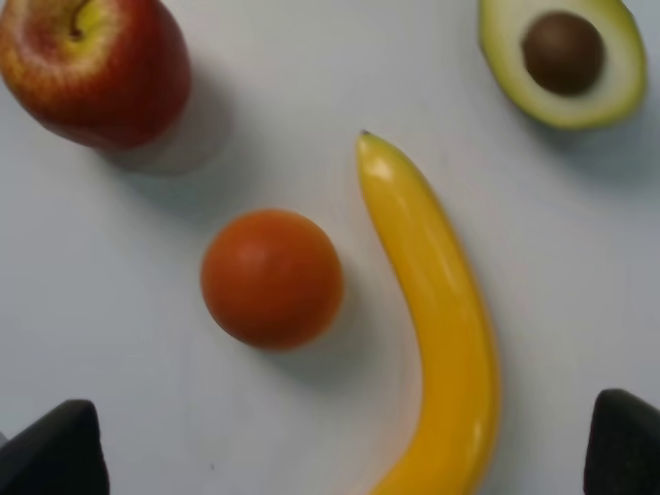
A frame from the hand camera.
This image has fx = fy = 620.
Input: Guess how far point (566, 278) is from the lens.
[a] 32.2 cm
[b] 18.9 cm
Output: [a]
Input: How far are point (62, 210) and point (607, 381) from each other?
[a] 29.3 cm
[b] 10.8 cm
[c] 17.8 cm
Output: [a]
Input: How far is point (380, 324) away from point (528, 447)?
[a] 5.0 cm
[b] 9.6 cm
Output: [b]
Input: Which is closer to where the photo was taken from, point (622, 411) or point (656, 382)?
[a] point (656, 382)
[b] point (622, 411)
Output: [b]
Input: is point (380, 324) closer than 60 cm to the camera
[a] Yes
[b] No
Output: [a]
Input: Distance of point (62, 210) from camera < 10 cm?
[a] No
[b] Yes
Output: [a]
